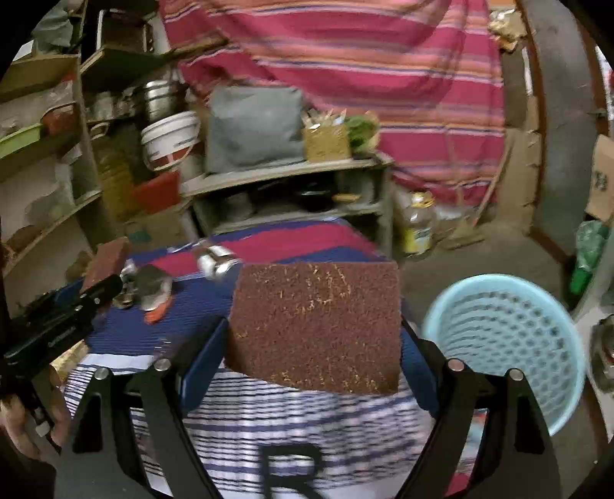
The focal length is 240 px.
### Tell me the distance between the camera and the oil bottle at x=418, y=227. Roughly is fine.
42 in or so.

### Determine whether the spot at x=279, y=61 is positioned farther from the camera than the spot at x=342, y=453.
yes

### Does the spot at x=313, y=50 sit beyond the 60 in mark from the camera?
no

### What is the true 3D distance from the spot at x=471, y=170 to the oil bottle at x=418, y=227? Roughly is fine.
Just about 23 in.

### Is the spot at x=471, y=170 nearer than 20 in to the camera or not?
no

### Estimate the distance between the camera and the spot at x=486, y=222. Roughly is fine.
Maybe 51 in.

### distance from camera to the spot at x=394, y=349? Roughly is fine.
Roughly 3 in.

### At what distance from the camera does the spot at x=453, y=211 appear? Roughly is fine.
Close to 49 in.

